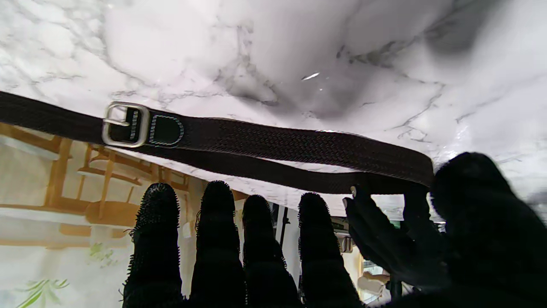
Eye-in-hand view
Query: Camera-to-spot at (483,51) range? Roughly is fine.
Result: 12 cm
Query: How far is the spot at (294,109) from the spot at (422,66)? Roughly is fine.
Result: 9 cm
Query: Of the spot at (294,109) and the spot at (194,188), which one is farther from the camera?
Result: the spot at (194,188)
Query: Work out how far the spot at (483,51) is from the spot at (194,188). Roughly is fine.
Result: 82 cm
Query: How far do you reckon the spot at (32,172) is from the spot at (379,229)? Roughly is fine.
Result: 59 cm
